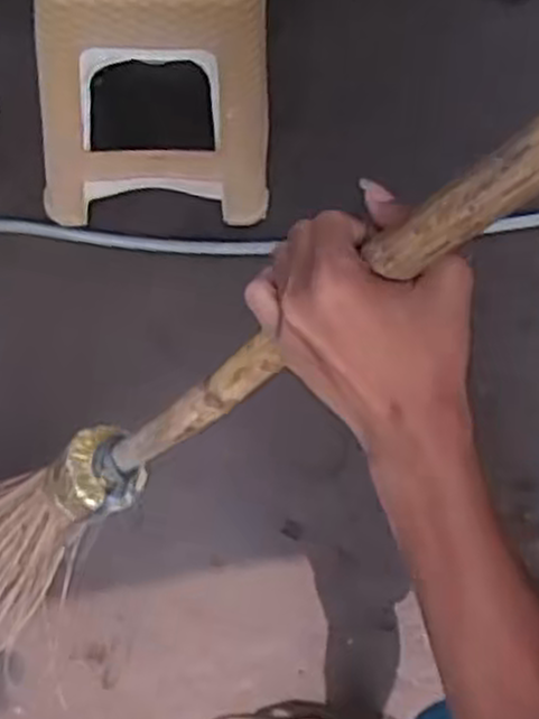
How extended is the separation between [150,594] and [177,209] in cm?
58.0

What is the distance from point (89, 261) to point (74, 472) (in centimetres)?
83.5

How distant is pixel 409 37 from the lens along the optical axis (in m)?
1.651

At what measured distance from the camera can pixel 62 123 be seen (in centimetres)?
118.9

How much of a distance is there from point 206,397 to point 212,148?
82.1 cm

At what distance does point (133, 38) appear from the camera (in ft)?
3.480

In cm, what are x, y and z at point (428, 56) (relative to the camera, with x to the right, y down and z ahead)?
(29.2, -56.8, 166.5)

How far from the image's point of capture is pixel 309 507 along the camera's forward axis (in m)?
1.305

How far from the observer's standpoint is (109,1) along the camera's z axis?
1.017 meters

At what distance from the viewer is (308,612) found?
126.5cm

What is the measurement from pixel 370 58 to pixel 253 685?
1.099m

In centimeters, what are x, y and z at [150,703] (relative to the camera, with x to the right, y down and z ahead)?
(-16.1, 44.7, 120.7)

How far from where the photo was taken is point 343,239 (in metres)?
0.394

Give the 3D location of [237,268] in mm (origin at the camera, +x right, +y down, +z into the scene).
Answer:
(-56, -151, 1440)

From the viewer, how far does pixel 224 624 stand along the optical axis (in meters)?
1.251

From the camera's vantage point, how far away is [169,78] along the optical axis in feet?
3.724
